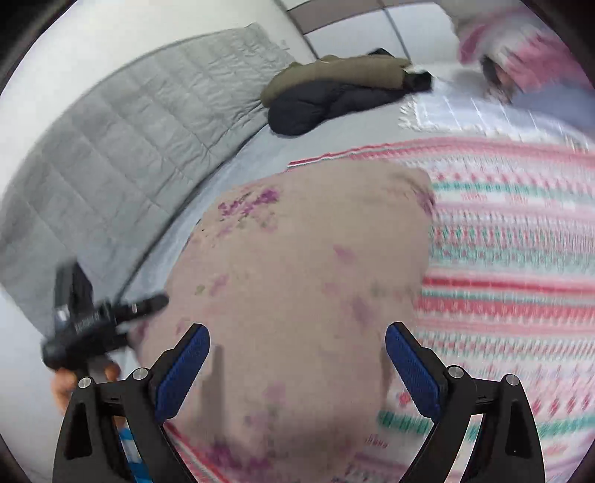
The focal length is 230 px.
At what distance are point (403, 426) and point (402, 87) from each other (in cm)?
72.5

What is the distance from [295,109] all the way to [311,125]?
0.235ft

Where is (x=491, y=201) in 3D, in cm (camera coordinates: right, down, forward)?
(24.7, -7.5, 20.9)

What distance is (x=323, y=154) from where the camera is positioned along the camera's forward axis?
1.586 ft

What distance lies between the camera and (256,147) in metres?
0.729

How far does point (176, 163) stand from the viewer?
1.984ft

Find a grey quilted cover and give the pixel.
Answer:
(112, 149)

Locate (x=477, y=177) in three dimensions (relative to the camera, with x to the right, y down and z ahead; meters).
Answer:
(0.263, -0.122, 0.245)

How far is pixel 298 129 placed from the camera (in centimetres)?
61.2

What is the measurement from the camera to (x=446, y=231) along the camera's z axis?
0.211 meters

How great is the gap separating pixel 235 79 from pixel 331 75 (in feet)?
1.577

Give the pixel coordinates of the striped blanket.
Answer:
(513, 260)

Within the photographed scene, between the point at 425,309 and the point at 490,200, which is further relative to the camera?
the point at 490,200

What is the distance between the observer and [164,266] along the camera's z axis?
526 mm

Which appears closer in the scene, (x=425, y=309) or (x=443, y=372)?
(x=443, y=372)

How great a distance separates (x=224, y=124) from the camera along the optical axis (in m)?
0.710

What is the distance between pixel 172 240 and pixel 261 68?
919 mm

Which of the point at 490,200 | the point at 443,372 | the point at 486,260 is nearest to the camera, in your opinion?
the point at 443,372

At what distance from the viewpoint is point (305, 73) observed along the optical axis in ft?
1.843
